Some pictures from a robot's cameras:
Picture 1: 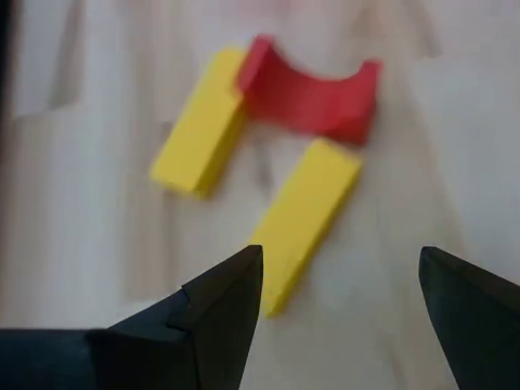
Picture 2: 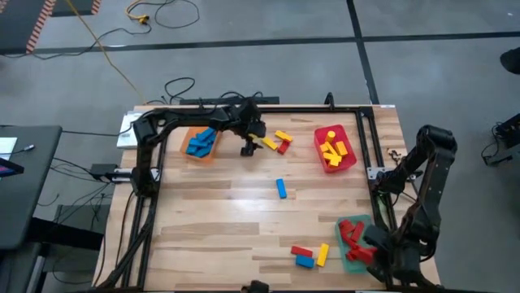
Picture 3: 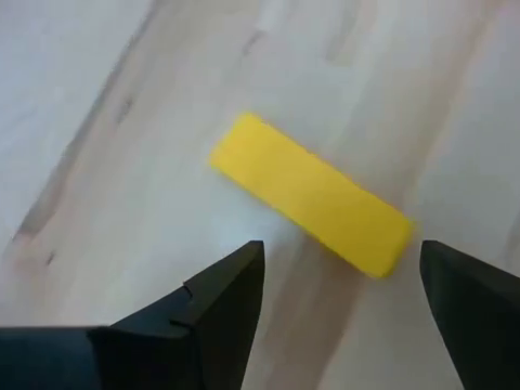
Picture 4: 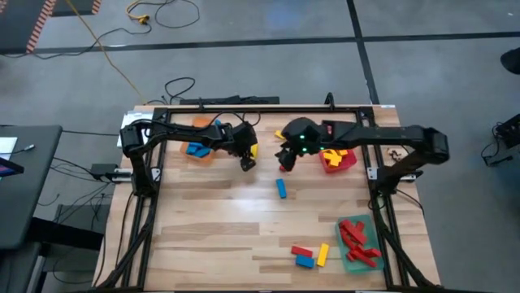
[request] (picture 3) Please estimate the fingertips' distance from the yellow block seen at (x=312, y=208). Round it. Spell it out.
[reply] Two centimetres
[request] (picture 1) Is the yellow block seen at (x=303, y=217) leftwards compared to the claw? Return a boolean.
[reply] True
